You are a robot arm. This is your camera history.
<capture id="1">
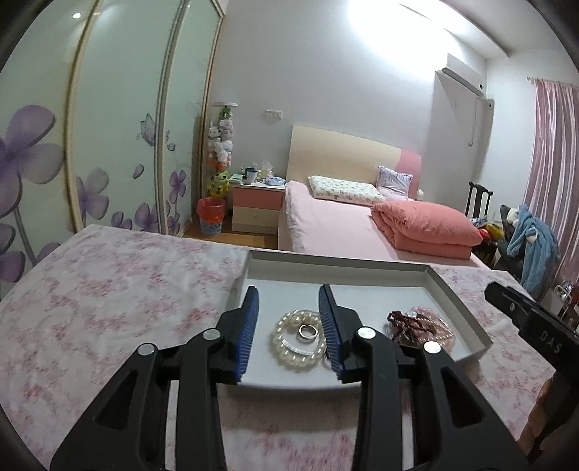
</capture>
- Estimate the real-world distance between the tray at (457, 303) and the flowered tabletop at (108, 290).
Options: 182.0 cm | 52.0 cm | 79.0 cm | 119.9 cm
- 52.0 cm
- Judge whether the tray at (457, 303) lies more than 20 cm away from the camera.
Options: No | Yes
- Yes
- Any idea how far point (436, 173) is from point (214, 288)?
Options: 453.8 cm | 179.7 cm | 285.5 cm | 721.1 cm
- 285.5 cm
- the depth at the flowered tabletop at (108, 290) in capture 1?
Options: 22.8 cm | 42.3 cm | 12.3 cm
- 22.8 cm
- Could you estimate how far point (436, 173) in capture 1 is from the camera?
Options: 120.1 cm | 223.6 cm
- 223.6 cm
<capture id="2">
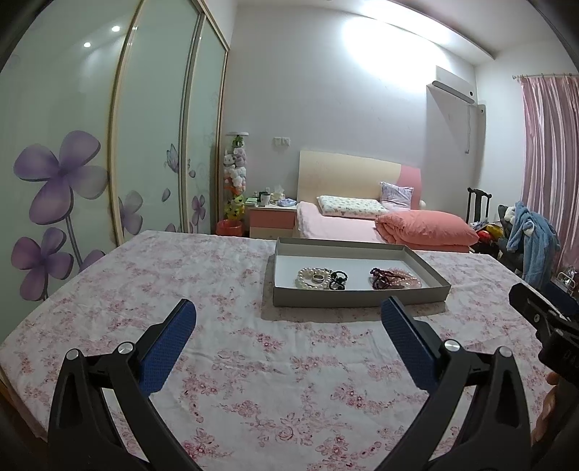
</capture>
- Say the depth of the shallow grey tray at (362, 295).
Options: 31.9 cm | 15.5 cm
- 31.9 cm
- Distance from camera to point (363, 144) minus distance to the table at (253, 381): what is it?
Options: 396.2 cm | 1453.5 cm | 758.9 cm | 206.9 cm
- 206.9 cm
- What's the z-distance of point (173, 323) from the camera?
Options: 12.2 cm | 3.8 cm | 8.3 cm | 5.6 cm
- 8.3 cm
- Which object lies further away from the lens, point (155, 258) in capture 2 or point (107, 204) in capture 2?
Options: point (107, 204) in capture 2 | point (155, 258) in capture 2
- point (107, 204) in capture 2
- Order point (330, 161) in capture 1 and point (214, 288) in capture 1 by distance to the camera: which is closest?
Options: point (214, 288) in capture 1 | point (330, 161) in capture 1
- point (214, 288) in capture 1
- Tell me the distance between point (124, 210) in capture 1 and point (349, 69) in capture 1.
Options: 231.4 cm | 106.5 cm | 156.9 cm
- 231.4 cm
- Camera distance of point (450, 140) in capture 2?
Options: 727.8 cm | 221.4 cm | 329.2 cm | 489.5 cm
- 221.4 cm
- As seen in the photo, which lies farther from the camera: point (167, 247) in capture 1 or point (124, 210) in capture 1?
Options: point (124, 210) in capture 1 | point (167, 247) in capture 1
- point (124, 210) in capture 1
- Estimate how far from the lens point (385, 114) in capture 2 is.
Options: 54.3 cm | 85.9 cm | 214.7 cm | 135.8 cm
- 214.7 cm
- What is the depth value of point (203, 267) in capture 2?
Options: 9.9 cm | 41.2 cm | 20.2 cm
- 41.2 cm
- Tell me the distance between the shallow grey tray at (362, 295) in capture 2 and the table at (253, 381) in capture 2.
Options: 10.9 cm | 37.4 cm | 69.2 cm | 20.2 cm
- 20.2 cm
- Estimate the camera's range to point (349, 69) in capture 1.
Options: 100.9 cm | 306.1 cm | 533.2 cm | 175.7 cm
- 175.7 cm
